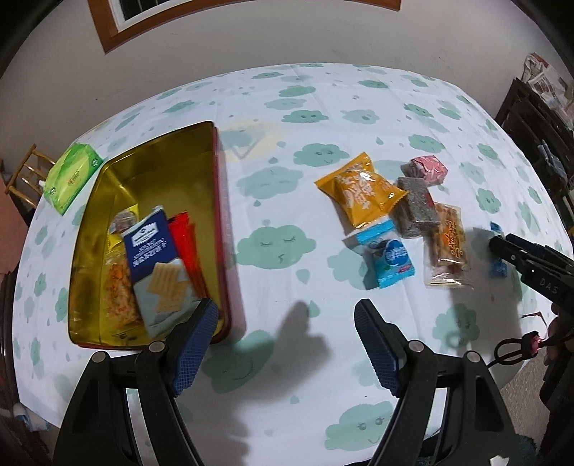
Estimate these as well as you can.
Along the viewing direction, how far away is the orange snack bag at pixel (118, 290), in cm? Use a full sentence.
From where the picture was taken, the orange snack bag at pixel (118, 290) is about 16.1cm away.
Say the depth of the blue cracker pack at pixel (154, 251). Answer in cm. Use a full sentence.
The depth of the blue cracker pack at pixel (154, 251) is 16.9cm.
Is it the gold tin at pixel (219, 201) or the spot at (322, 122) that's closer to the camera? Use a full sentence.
Measured from the camera, the closer of the gold tin at pixel (219, 201) and the spot at (322, 122) is the gold tin at pixel (219, 201).
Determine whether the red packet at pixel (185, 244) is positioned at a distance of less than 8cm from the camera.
Nope
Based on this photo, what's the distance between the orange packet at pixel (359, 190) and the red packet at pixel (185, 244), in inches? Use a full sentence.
Measured in 3D, the distance from the orange packet at pixel (359, 190) to the red packet at pixel (185, 244) is 6.8in.
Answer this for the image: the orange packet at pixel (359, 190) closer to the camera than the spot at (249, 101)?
Yep
